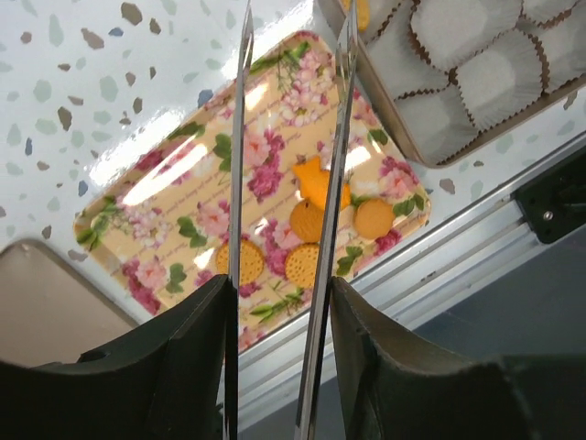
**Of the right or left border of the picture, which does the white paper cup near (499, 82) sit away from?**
left

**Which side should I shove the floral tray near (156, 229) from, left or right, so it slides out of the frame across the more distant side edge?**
left

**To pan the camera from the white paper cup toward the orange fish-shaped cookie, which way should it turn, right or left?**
left

